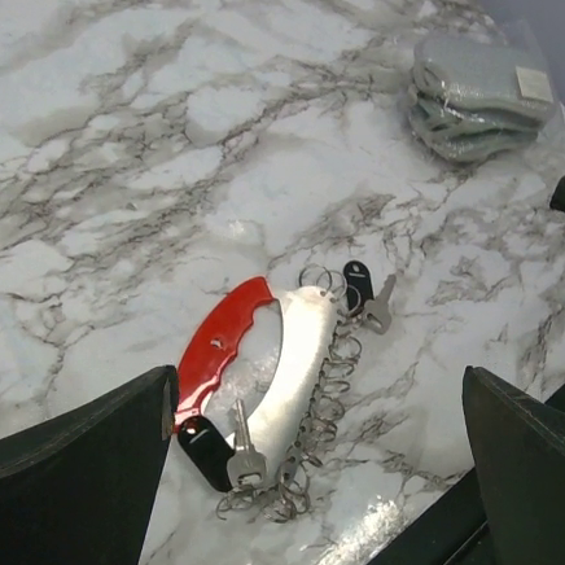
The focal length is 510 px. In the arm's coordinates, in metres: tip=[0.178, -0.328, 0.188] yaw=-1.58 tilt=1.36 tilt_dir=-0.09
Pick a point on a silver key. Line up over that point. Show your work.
Silver key: at (246, 465)
Where the gripper would land: (225, 472)
Error right in the image ≈ 0.012 m
Error up in the image ≈ 0.005 m
Image right, in the arm's axes = (cos(yaw), sin(yaw)) = (cos(-1.58), sin(-1.58)) = (-0.009, -1.000)
Image up, in the arm's axes = (-sin(yaw), cos(yaw)) = (1.000, -0.009)
Move = error right · image right + error up · image up = 0.012 · (-0.009, -1.000) + 0.005 · (1.000, -0.009) = (0.005, -0.012) m
Target = tip + move = (0.178, -0.328) + (0.005, -0.012) = (0.183, -0.340) m
Distance to move = √(0.005² + (-0.012)²) = 0.013 m
Lined up to begin with (within 0.02 m)? 0.013 < 0.02, so yes
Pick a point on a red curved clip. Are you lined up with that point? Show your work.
Red curved clip: at (214, 344)
Where the gripper would land: (225, 472)
Error right in the image ≈ -0.014 m
Error up in the image ≈ 0.079 m
Image right, in the arm's axes = (cos(yaw), sin(yaw)) = (cos(-1.58), sin(-1.58)) = (-0.009, -1.000)
Image up, in the arm's axes = (-sin(yaw), cos(yaw)) = (1.000, -0.009)
Move = error right · image right + error up · image up = -0.014 · (-0.009, -1.000) + 0.079 · (1.000, -0.009) = (0.079, 0.013) m
Target = tip + move = (0.178, -0.328) + (0.079, 0.013) = (0.257, -0.315) m
Distance to move = √(0.079² + 0.013²) = 0.080 m
Lined up (within 0.02 m)? 0.080 ≥ 0.02, so no
